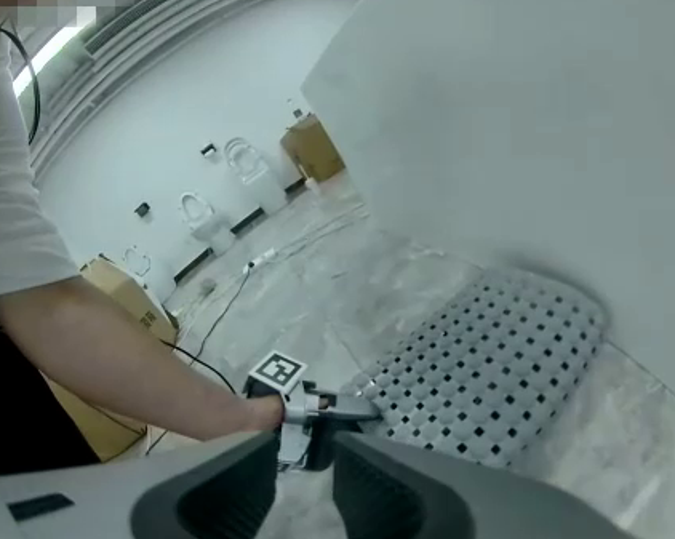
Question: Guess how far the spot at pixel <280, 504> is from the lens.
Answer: Close to 28.5 centimeters.

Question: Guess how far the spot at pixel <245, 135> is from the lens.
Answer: Close to 276.3 centimeters.

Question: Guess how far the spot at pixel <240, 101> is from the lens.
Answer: Close to 261.5 centimeters.

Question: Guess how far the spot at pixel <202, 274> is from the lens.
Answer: Close to 221.8 centimeters.

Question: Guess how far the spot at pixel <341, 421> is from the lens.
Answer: Close to 29.0 centimeters.

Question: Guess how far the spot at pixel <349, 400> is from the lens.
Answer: Close to 30.7 centimeters.

